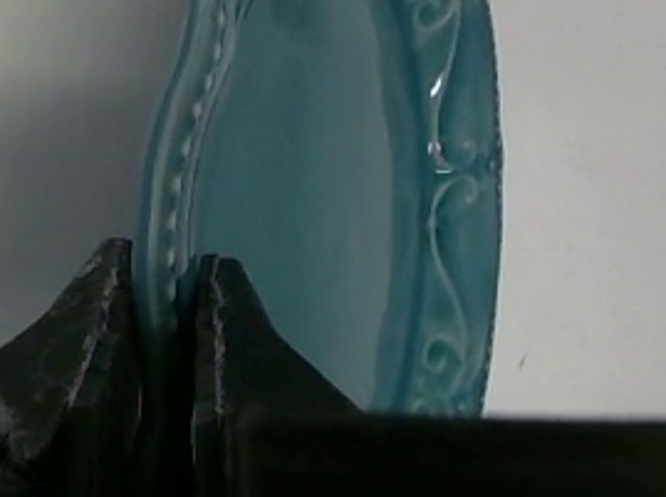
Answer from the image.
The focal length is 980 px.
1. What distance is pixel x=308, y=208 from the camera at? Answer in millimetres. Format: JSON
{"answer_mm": 210}
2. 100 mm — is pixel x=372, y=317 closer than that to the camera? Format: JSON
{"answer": false}
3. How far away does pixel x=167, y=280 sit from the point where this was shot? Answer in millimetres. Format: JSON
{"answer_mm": 120}
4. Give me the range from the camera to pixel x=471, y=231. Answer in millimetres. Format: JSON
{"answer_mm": 268}
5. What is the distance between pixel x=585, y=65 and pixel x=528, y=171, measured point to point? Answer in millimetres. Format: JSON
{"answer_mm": 43}
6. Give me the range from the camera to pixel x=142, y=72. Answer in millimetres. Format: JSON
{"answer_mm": 225}
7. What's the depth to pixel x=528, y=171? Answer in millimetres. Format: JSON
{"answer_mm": 315}
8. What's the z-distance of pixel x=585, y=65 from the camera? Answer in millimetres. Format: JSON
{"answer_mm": 326}
